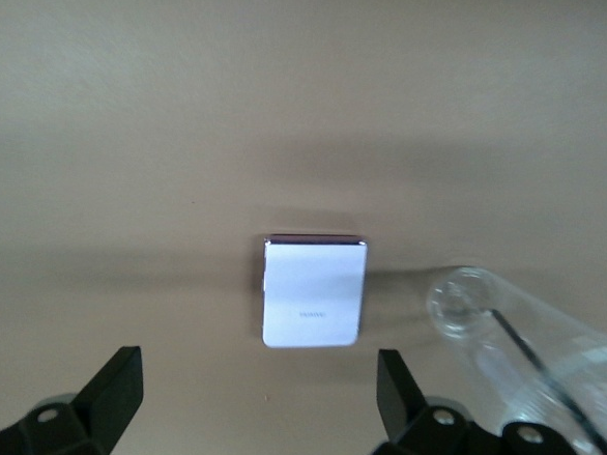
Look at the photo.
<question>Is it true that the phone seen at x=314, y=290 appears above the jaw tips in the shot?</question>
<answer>yes</answer>
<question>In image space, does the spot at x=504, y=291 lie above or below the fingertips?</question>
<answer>above</answer>
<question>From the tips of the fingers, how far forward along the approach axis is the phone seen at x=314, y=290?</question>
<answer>140 millimeters</answer>
